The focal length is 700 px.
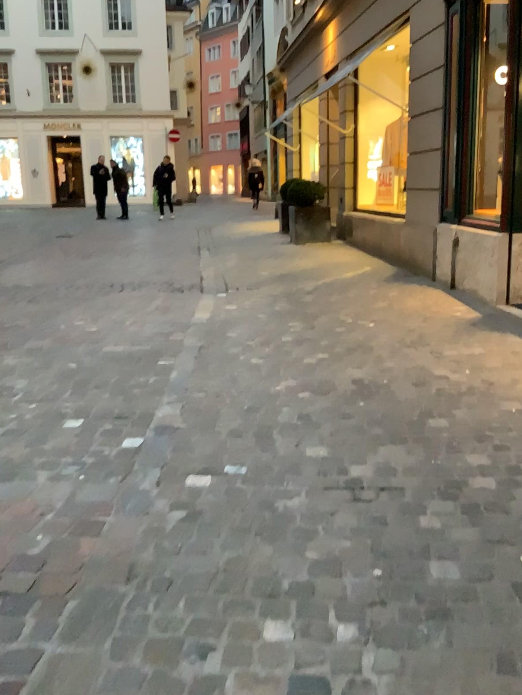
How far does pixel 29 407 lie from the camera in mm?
3676

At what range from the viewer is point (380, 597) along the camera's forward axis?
80.8 inches

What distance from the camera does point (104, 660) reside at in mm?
1819

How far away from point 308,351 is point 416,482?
6.38 feet

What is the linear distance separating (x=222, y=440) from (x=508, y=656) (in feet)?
5.45

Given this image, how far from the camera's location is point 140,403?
368 centimetres

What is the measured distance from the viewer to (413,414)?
3492mm

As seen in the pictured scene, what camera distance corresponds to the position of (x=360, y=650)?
184cm

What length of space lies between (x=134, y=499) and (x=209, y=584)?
2.10 ft

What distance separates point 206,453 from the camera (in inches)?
121

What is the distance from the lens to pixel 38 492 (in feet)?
8.96

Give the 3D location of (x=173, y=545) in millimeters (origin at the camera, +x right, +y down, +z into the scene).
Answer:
(-287, 649, 2343)

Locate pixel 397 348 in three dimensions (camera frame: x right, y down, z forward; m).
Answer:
(0.91, 0.01, 4.66)

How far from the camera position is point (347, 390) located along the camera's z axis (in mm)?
3860

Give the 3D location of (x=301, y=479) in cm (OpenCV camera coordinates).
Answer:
(16, 53, 282)

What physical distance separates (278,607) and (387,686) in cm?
40
